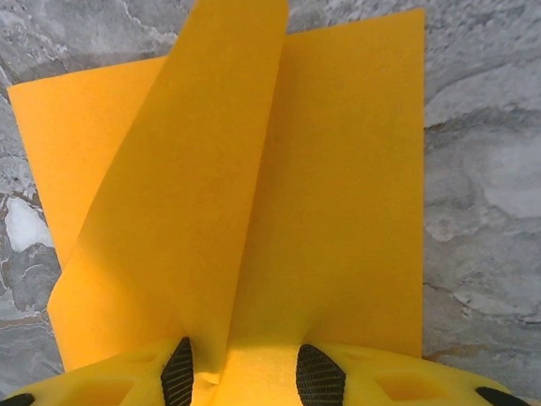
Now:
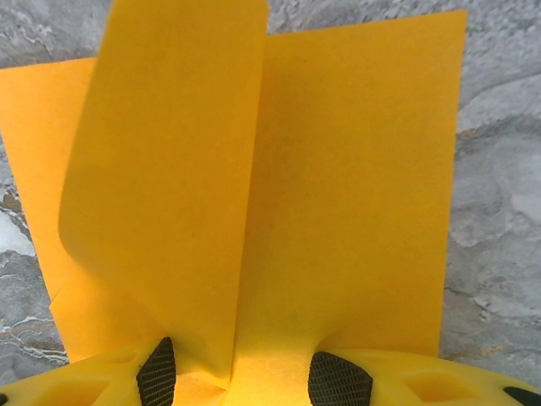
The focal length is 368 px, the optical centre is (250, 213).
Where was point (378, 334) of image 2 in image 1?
[361, 328]
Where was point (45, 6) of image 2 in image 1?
[61, 28]
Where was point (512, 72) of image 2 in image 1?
[474, 66]
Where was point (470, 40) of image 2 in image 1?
[430, 37]
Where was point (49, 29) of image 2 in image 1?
[65, 48]
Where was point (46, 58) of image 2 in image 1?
[63, 72]
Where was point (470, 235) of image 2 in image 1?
[445, 229]
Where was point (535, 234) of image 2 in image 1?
[512, 228]
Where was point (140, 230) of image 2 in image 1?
[141, 224]
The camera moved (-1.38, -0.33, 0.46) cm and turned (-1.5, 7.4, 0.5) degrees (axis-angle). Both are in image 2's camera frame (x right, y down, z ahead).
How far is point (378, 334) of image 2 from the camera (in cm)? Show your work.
Same point in image 1: (361, 328)
Lens distortion: small
With the camera's turn undone = (361, 328) rotated by (1.5, -7.4, -0.5) degrees = (311, 314)
Disparity in x = 311 - 378 = -67 px
Pixels from centre = 311 - 250 = 61 px
Depth = (focal length * move right - pixels from centre * move ahead) / disparity = (368 * (-1.38) - 61 * 0.46) / (-67) = (-507.84 - 28.06) / (-67) = -535.9 / (-67) = 8.0 cm
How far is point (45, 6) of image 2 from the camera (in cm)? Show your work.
Same point in image 1: (61, 28)
Lens distortion: small
With the camera's turn undone = (61, 28) rotated by (1.5, -7.4, -0.5) degrees = (-9, 2)
Disparity in x = -9 - 45 = -54 px
Pixels from centre = -9 - 250 = -259 px
Depth = (focal length * move right - pixels from centre * move ahead) / disparity = (368 * (-1.38) - (-259) * 0.46) / (-54) = (-507.84 - (-119.14)) / (-54) = -388.7 / (-54) = 7.2 cm
